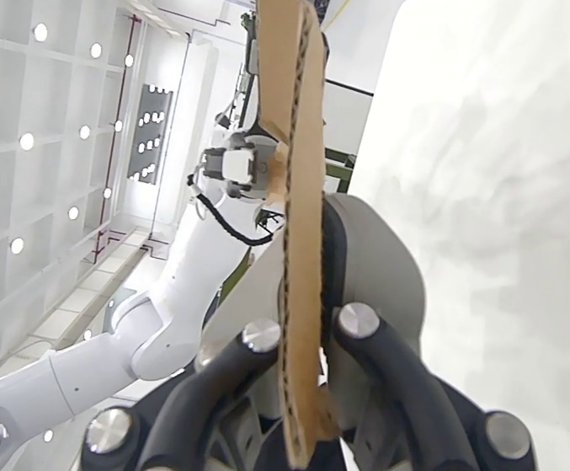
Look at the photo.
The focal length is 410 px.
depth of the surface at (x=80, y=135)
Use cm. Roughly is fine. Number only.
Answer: 610
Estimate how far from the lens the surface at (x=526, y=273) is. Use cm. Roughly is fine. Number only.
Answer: 25
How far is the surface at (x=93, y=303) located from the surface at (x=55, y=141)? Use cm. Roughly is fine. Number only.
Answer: 236
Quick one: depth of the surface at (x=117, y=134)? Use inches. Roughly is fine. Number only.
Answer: 263
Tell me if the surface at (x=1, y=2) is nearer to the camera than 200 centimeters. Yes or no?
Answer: no
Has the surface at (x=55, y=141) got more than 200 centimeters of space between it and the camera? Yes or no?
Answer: yes
